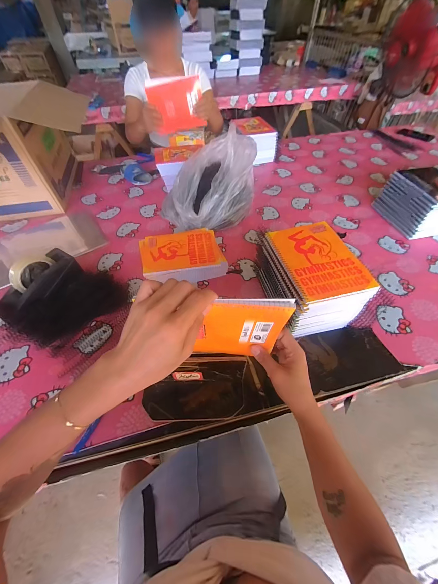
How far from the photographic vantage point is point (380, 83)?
1843 millimetres

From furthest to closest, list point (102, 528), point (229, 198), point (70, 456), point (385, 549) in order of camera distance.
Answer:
point (102, 528) > point (229, 198) > point (70, 456) > point (385, 549)

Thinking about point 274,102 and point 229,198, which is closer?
point 229,198

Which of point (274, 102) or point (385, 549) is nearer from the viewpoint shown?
point (385, 549)

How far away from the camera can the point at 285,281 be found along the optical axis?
476 mm

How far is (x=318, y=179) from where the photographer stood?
3.292 ft

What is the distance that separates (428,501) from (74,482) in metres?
1.727

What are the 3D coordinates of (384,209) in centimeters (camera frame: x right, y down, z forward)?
(58.0, -28.8, 80.9)

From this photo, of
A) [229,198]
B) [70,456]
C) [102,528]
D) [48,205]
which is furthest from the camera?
[102,528]

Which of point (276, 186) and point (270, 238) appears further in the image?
point (276, 186)

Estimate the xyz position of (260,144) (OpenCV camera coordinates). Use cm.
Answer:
(18.9, -67.4, 105.8)

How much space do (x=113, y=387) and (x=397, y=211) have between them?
95.0cm

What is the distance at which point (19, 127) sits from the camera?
685mm

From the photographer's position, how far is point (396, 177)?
0.781 m

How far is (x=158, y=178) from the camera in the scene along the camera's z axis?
100.3cm

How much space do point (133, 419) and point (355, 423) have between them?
4.483 feet

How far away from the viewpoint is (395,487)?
1176 millimetres

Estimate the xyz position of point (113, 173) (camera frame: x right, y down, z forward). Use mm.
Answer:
(-484, -541, 1055)

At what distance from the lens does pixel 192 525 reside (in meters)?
0.468

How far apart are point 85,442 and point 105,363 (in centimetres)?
29.1

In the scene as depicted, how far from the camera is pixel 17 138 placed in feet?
2.216

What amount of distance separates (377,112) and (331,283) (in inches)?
92.32

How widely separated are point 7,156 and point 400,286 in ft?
3.945
